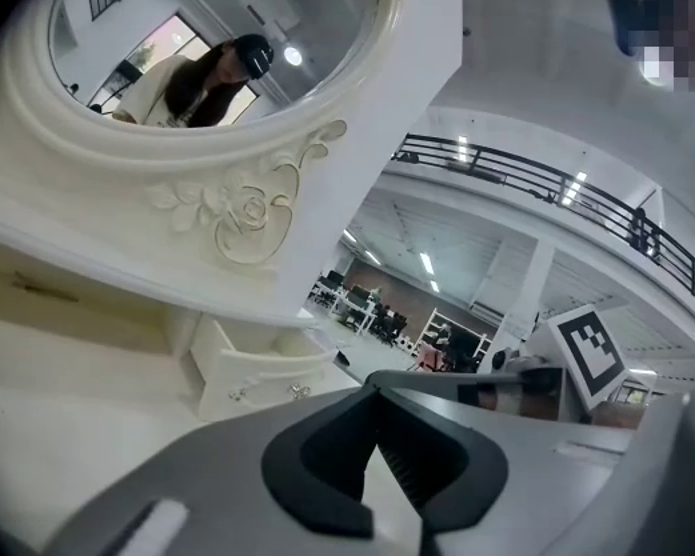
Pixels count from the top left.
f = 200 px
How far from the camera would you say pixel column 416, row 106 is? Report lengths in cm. 51.2 cm.
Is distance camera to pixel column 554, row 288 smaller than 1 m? No.
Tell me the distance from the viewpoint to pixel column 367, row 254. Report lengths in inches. 195.5 in.
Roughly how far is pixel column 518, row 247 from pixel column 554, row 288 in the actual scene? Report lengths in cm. 122.8 cm.
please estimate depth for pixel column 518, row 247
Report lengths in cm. 200.6 cm.
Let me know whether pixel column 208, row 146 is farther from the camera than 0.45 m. No.
